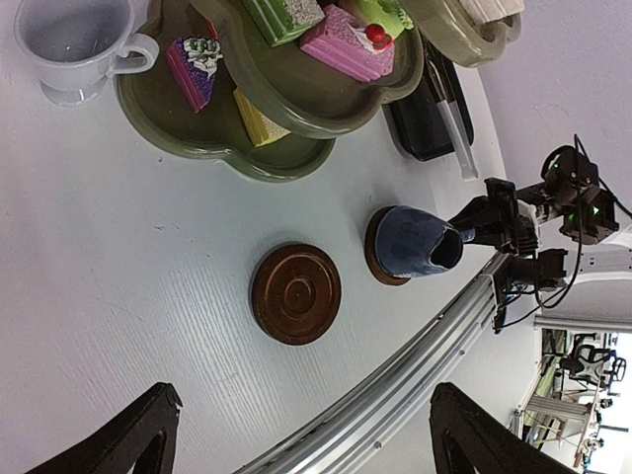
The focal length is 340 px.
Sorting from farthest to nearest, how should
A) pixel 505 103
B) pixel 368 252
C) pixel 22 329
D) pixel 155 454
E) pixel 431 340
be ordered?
pixel 505 103 > pixel 431 340 > pixel 368 252 > pixel 22 329 > pixel 155 454

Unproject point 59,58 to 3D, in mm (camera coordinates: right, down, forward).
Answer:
(-206, -144, 203)

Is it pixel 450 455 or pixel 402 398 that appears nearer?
pixel 450 455

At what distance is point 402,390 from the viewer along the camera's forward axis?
447mm

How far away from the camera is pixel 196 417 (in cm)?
28.6

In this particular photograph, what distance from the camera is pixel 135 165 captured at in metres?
0.27

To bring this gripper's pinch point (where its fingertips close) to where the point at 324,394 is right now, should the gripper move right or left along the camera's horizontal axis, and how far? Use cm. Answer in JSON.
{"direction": "right", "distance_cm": 2.3}

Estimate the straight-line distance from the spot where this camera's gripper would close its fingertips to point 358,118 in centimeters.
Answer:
20.0

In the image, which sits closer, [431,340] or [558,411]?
[431,340]

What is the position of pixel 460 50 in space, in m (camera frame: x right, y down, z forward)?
(0.072, -0.084, 0.129)

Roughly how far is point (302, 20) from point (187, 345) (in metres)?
0.28

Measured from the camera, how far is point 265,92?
19.0 centimetres

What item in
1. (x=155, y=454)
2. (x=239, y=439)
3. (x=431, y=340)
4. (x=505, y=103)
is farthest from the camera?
(x=505, y=103)

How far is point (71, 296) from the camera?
23.1 centimetres

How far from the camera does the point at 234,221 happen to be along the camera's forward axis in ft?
1.06

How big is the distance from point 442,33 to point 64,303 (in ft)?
1.04

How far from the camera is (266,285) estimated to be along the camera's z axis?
0.33 m

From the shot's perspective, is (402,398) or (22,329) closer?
(22,329)

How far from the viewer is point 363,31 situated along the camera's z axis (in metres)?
0.20

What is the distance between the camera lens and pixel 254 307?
12.89 inches

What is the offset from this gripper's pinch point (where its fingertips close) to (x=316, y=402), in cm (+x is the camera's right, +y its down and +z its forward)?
(1.3, 15.3, 27.8)

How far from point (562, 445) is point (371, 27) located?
5.48m

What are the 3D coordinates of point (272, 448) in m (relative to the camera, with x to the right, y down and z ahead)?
(-0.039, 0.250, 0.332)

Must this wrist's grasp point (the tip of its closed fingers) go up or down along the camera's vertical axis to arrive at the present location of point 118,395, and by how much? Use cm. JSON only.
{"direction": "down", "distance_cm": 9.4}

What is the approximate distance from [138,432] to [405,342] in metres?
0.46

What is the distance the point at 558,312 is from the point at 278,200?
3.147 feet
